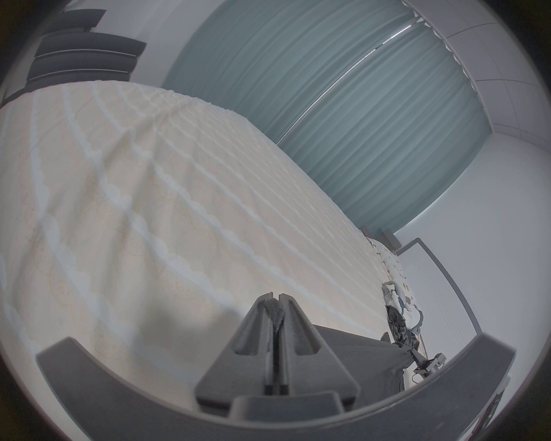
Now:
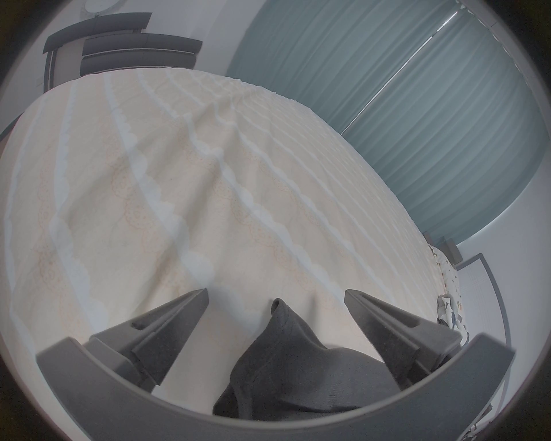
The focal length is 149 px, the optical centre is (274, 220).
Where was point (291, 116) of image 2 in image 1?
[222, 131]
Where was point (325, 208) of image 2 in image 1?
[250, 237]
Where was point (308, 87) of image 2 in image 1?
[247, 95]
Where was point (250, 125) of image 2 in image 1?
[171, 152]
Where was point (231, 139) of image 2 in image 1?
[145, 177]
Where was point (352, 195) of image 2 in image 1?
[282, 212]
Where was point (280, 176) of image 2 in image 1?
[199, 212]
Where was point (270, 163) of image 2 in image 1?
[188, 199]
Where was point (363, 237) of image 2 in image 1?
[294, 256]
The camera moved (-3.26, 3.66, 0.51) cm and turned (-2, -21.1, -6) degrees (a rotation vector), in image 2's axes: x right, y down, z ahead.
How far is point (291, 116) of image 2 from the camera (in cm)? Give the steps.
Same point in image 1: (222, 131)
Lens distortion: too large to triangulate
Depth ≈ 45.6 cm
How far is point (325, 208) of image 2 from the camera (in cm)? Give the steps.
Same point in image 1: (250, 237)
Lens distortion: small
Without the rotation = (250, 237) rotated by (2, 21.1, 6) degrees = (304, 232)
Shift in y = 232 - 208 = 24 px
Pixels from centre = 232 - 220 = 12 px
Depth = (focal length · move down - pixels from centre · move ahead) / shift = (149 · 3.66 - 12 · 0.51) / 24 = (545.34 - 6.12) / 24 = 539.22 / 24 = 22.5 cm
